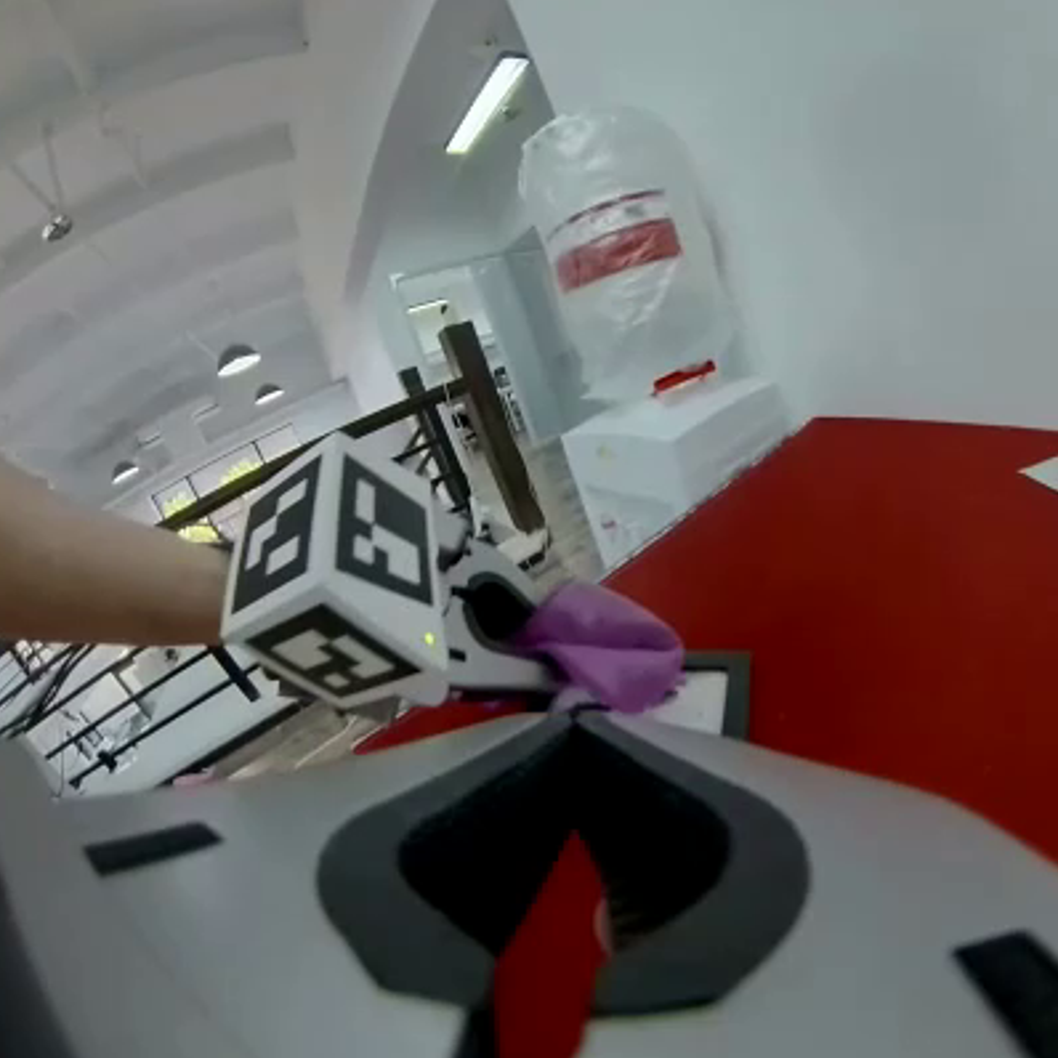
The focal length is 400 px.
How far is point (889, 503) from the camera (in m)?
0.354
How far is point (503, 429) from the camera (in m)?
2.054
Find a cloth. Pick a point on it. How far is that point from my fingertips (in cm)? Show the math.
Where the fingertips would meet: at (539, 705), depth ~ 10.7 cm
Cloth: at (602, 641), depth ~ 24.3 cm
Ahead = object depth - fingertip depth = 24.3 - 10.7 = 13.6 cm
Right of the fingertips ~ 3.0 cm
Down from the fingertips ~ 2.5 cm
Straight-line distance = sqrt(ahead**2 + right**2 + down**2) = sqrt(13.6**2 + 3.0**2 + 2.5**2) = 14.1 cm
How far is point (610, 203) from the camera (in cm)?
46.0
